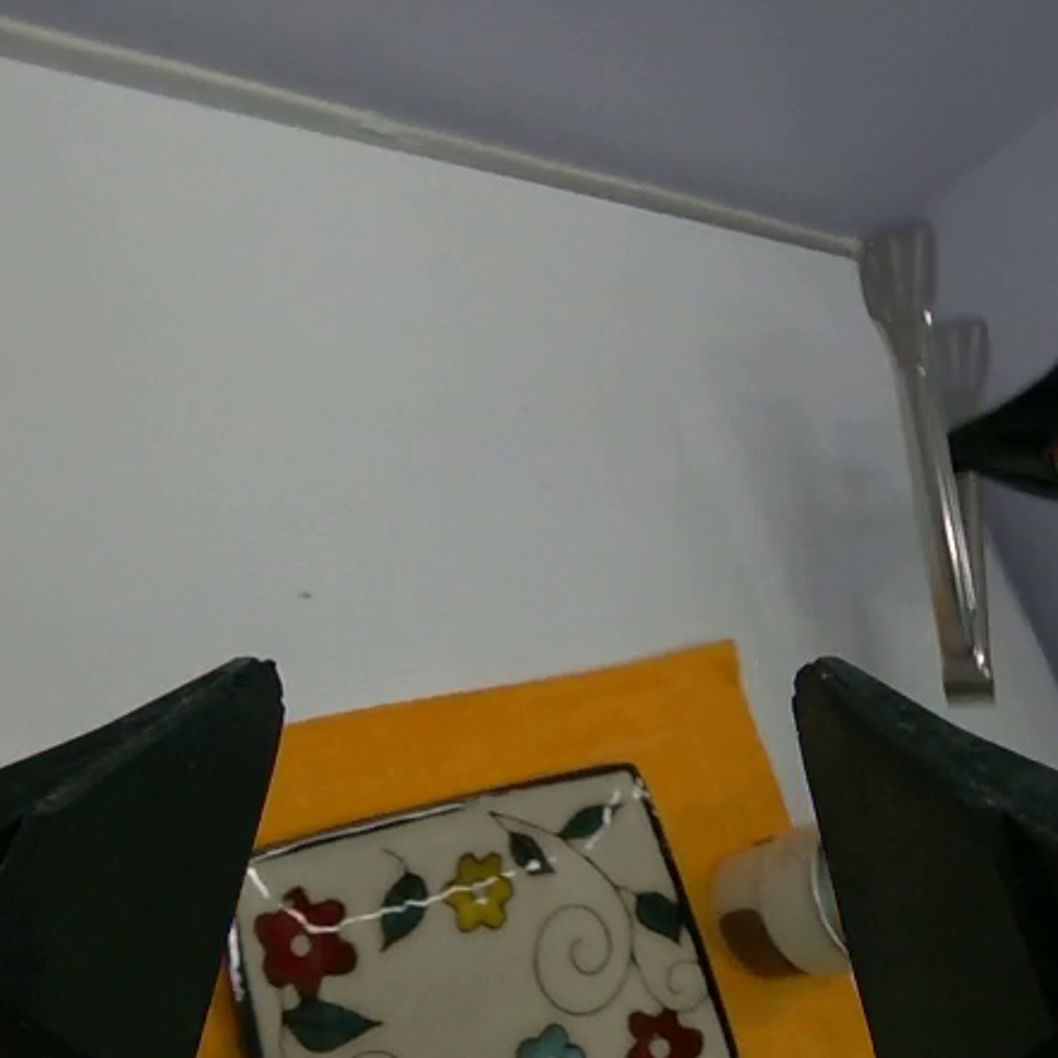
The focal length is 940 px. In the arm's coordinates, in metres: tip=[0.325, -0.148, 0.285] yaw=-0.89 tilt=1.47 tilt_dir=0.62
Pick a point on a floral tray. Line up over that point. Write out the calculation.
Floral tray: pixel (478, 958)
Where the gripper would land: (168, 939)
Offset right in the image ~ 0.125 m
Offset up in the image ~ 0.005 m (measured in the arm's xy plane; from this camera angle, the point appears below the landing spot)
Image right, in the arm's axes = (cos(yaw), sin(yaw)) = (cos(-0.89), sin(-0.89)) = (0.629, -0.777)
Image up, in the arm's axes = (-sin(yaw), cos(yaw)) = (0.777, 0.629)
Move = offset right * image right + offset up * image up = 0.125 * (0.629, -0.777) + 0.005 * (0.777, 0.629) = (0.083, -0.094) m
Target = tip + move = (0.325, -0.148) + (0.083, -0.094) = (0.408, -0.242) m
Distance to move = sqrt(0.083**2 + (-0.094)**2) = 0.125 m
Already lined up (within 0.02 m)? 0.125 >= 0.02, so no
